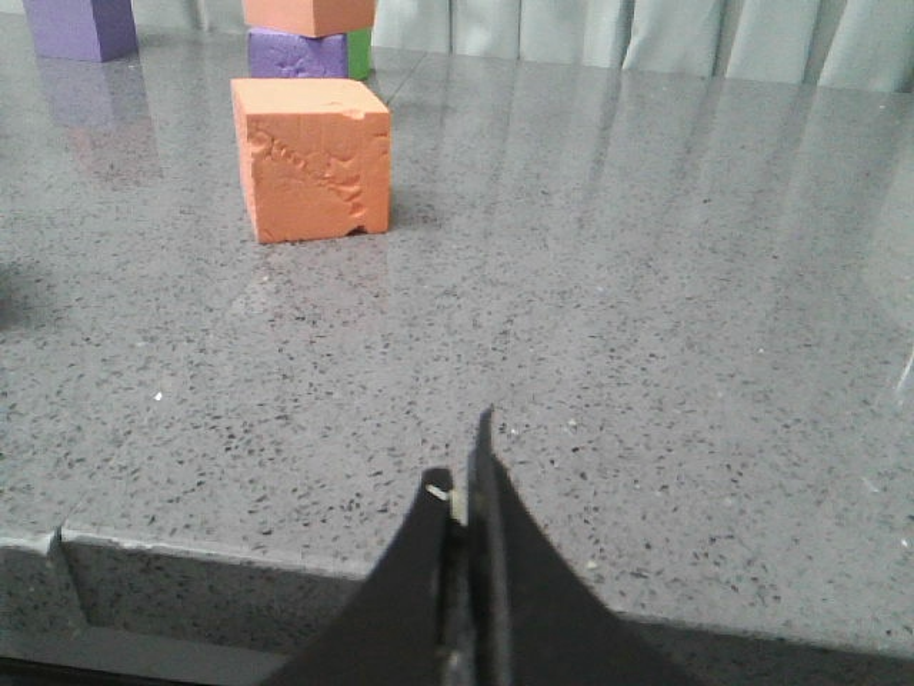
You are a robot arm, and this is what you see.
Tell me the along-axis distance from the gripper's tips to the dented orange cube @ (312, 135). Measure in centimeters. Leave out the unit.
=> 21.9
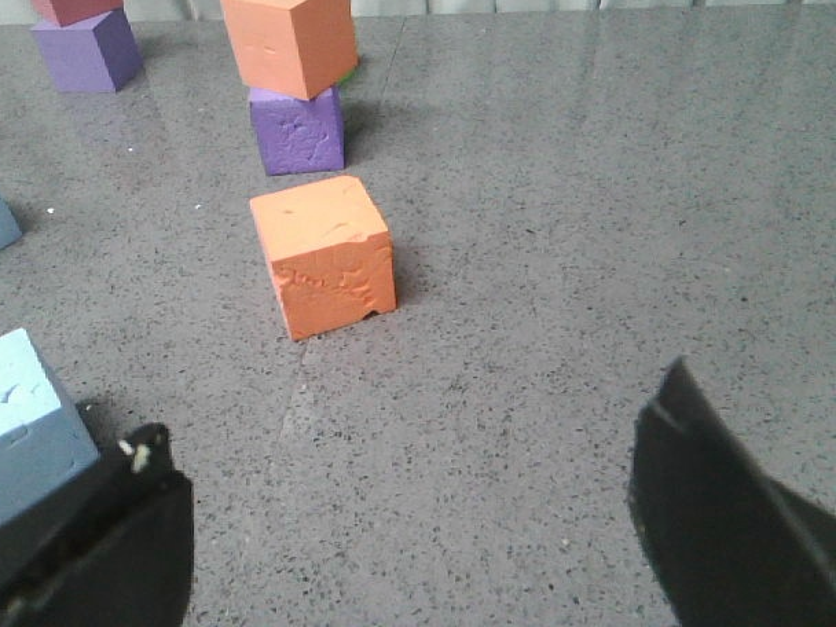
Tell me the along-axis distance from the gripper's tips to the dented orange cube @ (323, 234). Measure in centimeters. Leave out the unit.
=> 23.7
